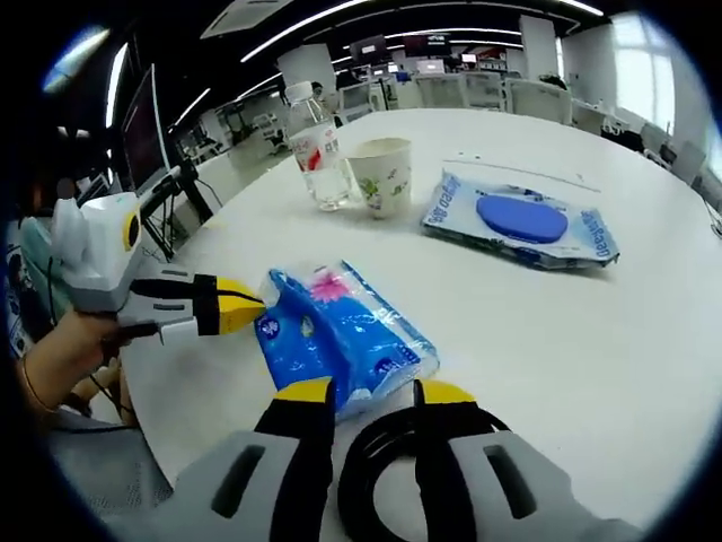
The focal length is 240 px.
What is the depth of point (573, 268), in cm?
16.7
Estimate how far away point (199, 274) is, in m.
0.172
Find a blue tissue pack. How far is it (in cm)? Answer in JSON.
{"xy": [339, 333], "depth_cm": 15.3}
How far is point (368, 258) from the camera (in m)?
0.234
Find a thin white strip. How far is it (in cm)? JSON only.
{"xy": [519, 172], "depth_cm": 30.1}
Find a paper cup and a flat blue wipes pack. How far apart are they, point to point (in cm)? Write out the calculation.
Paper cup: pixel (379, 175), depth ≈ 22.7 cm
Flat blue wipes pack: pixel (519, 220), depth ≈ 20.6 cm
Offset in the image plane ≈ 15.1 cm
Depth offset = 22.7 - 20.6 = 2.1 cm
Straight-line distance = sqrt(offset in the image plane^2 + depth offset^2) = sqrt(15.1^2 + 2.1^2) = 15.2 cm
